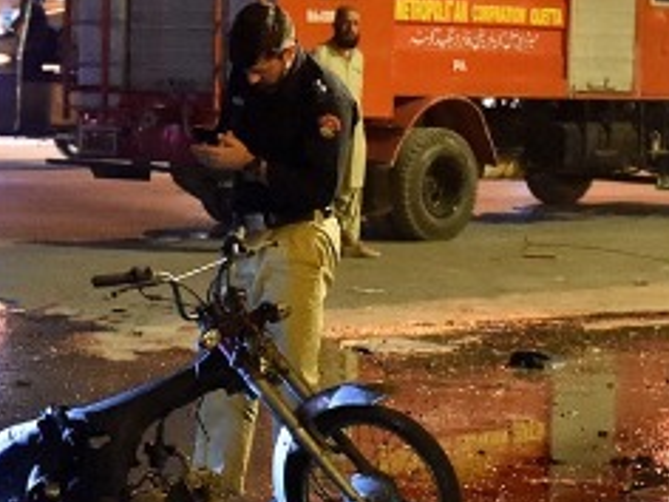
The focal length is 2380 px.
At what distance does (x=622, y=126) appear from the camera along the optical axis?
20.1 metres

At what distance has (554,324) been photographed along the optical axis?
517 inches

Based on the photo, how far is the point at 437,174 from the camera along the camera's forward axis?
17816mm

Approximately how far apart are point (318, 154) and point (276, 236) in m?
0.31

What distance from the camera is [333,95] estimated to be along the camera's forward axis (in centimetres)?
785

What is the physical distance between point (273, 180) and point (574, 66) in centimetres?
1154

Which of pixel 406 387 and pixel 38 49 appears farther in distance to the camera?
pixel 38 49

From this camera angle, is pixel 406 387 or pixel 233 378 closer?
pixel 233 378

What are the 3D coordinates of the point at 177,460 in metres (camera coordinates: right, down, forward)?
(-0.46, 0.61, 6.95)

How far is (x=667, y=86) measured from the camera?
20107 millimetres

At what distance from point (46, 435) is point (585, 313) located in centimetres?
718

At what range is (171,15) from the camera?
1731 centimetres

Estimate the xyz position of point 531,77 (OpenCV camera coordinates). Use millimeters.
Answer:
(1526, -1341, 18792)

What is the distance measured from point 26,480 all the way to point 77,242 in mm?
9936

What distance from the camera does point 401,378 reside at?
11092 millimetres

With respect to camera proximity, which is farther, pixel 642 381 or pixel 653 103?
pixel 653 103

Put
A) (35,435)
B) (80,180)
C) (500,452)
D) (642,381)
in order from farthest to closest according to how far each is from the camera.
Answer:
(80,180), (642,381), (500,452), (35,435)

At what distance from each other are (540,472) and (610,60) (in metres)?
10.9

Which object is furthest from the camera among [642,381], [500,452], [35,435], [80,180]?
[80,180]

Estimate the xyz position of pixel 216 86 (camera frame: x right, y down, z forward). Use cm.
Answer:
(-83, -116, 1690)

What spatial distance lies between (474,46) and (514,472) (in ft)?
31.4

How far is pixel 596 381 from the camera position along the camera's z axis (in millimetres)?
11174

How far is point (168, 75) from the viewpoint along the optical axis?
17.3 metres
